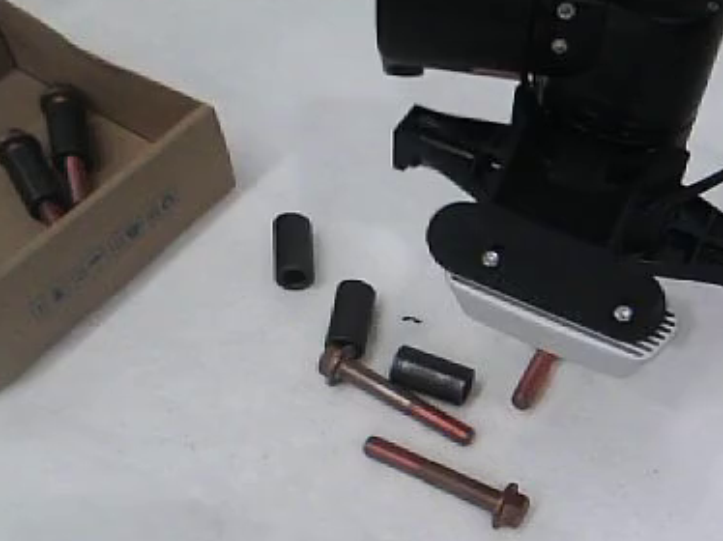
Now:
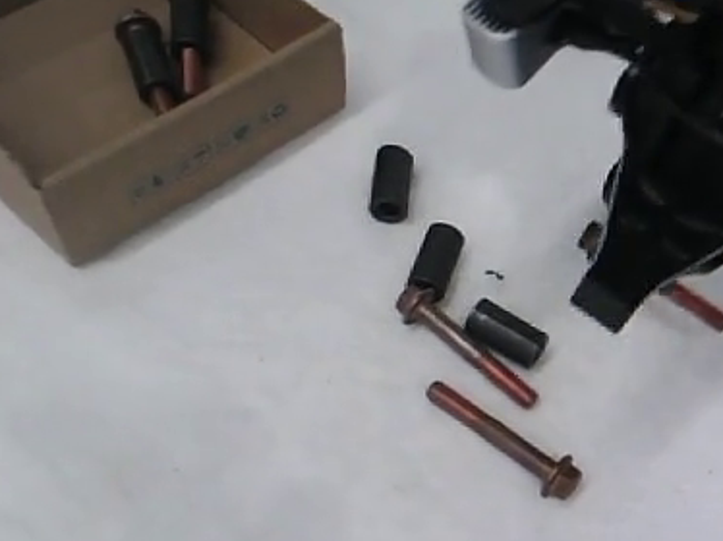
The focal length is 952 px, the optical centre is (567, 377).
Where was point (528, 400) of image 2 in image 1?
[465, 437]
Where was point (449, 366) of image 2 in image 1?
[380, 418]
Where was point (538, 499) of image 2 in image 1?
[490, 532]
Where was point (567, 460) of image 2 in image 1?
[512, 488]
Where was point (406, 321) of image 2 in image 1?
[331, 383]
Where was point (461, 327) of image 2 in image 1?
[385, 378]
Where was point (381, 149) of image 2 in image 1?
[278, 219]
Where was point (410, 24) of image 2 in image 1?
[288, 91]
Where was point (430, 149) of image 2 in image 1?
[327, 210]
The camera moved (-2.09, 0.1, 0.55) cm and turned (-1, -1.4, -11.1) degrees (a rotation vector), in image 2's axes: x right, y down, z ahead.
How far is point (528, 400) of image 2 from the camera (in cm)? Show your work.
In image 1: (465, 437)
Lens distortion: small
Corrected for the turn = (465, 437) rotated by (1, 1.4, 11.1) degrees = (480, 402)
Shift in x = 480 - 528 = -48 px
Pixels from centre = 480 - 567 = -87 px
Depth = (focal length * move right - pixels from centre * move ahead) / shift = (952 * (-2.09) - (-87) * 0.55) / (-48) = (-1989.68 - (-47.85)) / (-48) = -1941.83 / (-48) = 40.5 cm
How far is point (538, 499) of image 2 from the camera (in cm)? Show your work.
In image 1: (490, 532)
Lens distortion: small
Corrected for the turn = (490, 532) rotated by (1, 1.4, 11.1) degrees = (487, 499)
Shift in x = 487 - 538 = -51 px
Pixels from centre = 487 - 567 = -80 px
Depth = (focal length * move right - pixels from centre * move ahead) / shift = (952 * (-2.09) - (-80) * 0.55) / (-51) = (-1989.68 - (-44)) / (-51) = -1945.68 / (-51) = 38.2 cm
